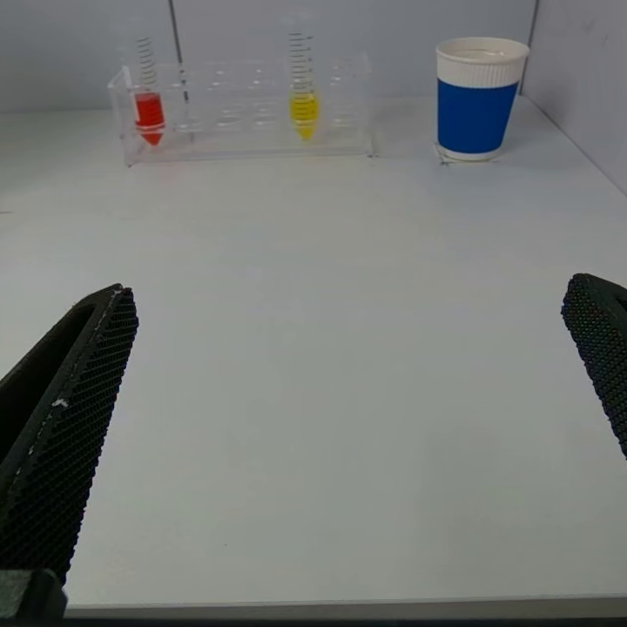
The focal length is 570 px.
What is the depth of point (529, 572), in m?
0.217
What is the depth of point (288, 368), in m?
0.313
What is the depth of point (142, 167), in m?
0.537
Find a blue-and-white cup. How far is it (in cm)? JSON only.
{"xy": [482, 62], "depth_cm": 45.5}
